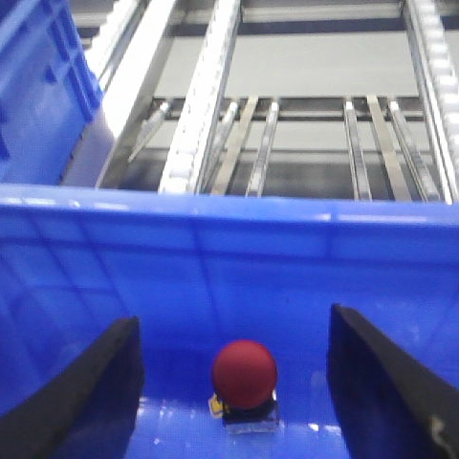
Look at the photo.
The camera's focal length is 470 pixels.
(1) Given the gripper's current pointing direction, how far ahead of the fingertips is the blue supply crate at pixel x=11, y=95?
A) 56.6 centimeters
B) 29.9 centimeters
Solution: B
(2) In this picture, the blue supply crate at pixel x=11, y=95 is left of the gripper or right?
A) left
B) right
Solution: A
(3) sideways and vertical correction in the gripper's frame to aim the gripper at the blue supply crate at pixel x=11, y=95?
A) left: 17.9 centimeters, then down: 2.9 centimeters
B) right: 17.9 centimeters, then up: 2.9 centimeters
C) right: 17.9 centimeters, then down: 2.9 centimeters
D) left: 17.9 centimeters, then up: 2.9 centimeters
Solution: D
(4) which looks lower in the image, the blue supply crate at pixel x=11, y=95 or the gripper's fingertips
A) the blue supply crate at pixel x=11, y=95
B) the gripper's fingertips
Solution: B
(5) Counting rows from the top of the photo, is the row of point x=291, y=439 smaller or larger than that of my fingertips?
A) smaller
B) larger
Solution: B
